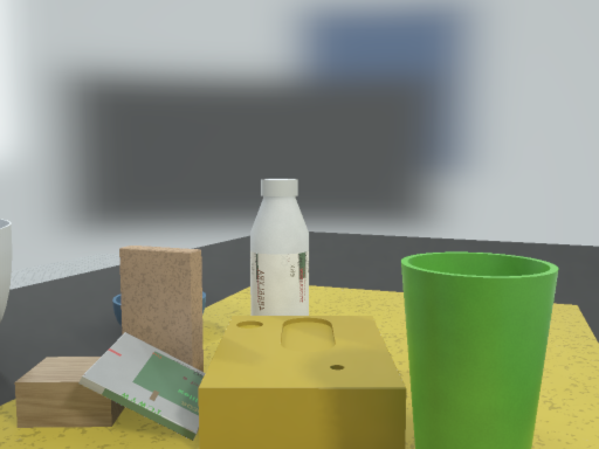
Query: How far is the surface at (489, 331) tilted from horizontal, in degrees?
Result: 85°
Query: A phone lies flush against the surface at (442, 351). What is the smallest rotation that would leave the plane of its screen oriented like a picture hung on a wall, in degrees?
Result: 5°
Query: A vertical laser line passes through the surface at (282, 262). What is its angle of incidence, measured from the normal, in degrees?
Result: 90°
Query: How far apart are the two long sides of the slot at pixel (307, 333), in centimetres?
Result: 3.6 centimetres
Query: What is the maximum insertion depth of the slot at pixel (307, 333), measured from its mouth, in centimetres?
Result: 0.4 centimetres
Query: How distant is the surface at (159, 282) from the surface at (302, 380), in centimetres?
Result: 14.6 centimetres
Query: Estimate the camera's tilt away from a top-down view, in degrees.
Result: 84°
